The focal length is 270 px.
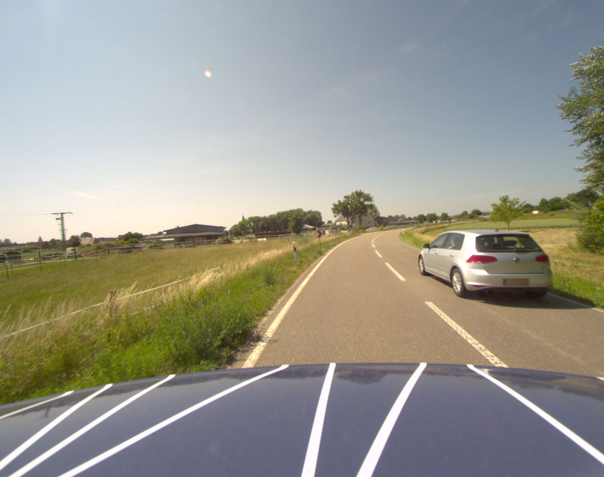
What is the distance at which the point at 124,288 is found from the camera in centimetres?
1678

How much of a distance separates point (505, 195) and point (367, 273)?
46.7 m

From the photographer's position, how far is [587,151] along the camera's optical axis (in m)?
13.0

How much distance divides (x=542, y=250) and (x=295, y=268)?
8596 millimetres

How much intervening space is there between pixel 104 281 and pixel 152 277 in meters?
3.53

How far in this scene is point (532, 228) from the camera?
43.7m

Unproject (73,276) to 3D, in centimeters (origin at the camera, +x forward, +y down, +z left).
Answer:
(2539, 321, 1907)

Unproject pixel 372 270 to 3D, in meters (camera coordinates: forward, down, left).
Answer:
(9.73, 1.19, -2.65)

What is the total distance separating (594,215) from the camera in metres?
13.2

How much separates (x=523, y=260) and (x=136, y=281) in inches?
820

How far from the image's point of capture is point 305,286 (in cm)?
766

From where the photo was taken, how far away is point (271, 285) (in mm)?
7441

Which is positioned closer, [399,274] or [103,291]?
[399,274]

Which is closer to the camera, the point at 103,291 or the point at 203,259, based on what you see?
the point at 103,291

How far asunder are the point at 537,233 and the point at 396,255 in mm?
33172

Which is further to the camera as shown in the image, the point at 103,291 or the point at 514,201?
the point at 514,201

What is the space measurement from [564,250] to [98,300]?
16002 millimetres

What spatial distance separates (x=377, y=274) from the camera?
9011 mm

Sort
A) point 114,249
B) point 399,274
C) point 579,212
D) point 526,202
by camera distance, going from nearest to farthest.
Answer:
point 399,274, point 579,212, point 526,202, point 114,249

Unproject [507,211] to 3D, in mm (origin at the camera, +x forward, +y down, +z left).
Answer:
(42021, -4510, -35590)

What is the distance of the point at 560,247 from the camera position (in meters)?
3.23

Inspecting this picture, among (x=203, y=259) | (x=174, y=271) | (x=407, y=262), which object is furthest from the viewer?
(x=203, y=259)

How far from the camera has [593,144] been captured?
41.4ft
